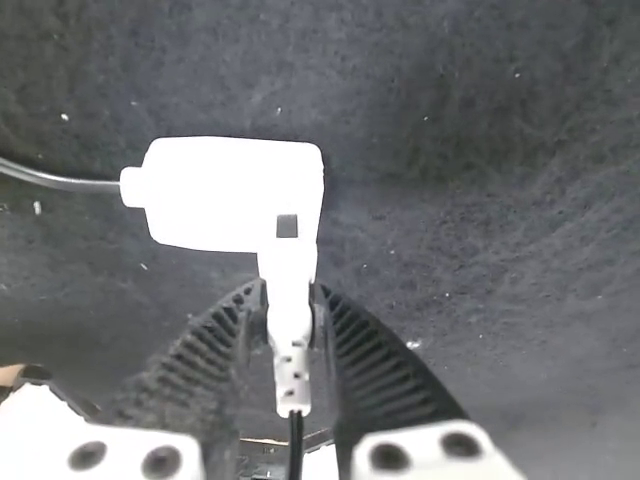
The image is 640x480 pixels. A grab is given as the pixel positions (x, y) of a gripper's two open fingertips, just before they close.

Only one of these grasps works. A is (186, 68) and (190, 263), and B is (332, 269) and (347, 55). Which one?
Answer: A

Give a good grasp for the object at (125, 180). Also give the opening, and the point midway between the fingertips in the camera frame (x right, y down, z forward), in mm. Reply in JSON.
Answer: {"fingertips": [[81, 157], [353, 212]], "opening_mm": 81, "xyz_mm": [-27, -14, 136]}

